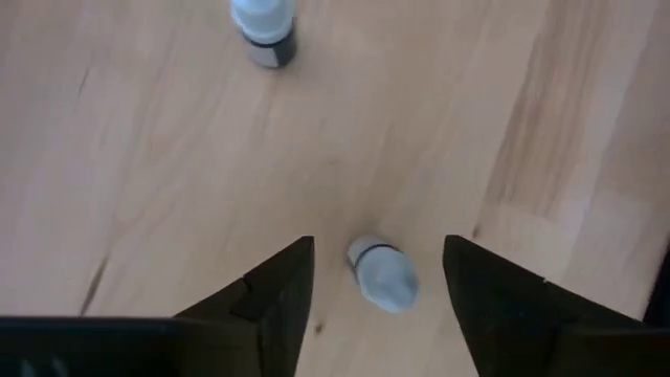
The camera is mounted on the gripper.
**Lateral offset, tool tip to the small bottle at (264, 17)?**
left 0.030 meters

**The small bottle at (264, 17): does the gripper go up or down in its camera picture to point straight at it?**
up

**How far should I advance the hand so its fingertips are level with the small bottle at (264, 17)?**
about 0.005 meters

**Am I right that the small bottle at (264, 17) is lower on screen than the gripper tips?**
no

